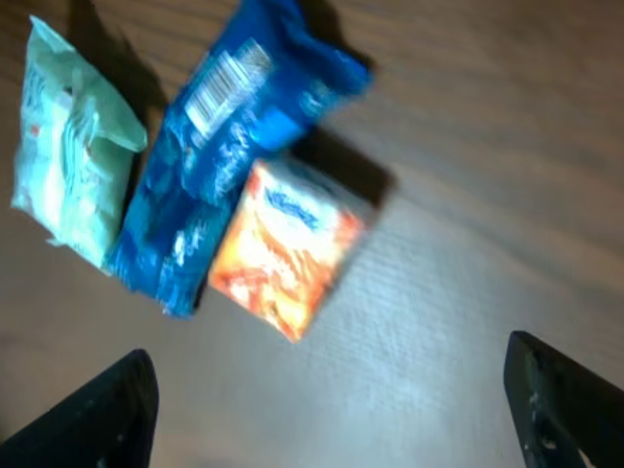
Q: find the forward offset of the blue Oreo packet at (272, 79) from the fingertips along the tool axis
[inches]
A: It's 4.5in.
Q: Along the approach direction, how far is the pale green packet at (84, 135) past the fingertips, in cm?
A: Around 14.1cm to go.
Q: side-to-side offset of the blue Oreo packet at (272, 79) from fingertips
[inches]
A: It's 0.7in left.
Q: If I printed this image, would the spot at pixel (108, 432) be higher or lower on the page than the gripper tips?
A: The spot at pixel (108, 432) is lower in the image.
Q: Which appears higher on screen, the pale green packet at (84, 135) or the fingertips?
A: The pale green packet at (84, 135) is higher in the image.
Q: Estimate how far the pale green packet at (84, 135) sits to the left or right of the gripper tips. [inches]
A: Estimate: 4.4in left.
